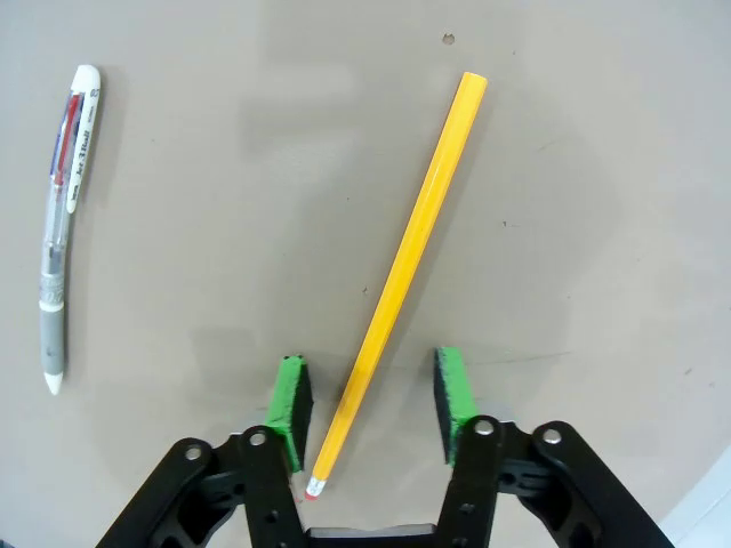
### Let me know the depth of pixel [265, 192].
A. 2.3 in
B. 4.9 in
B. 4.9 in

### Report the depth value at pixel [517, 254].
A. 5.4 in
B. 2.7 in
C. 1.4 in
A. 5.4 in

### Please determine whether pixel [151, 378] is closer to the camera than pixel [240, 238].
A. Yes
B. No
B. No

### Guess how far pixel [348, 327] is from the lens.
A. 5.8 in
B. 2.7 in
A. 5.8 in

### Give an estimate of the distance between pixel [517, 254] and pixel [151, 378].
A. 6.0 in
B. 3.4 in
A. 6.0 in

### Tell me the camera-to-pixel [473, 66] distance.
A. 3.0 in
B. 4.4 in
B. 4.4 in

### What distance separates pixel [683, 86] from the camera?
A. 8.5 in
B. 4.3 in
B. 4.3 in

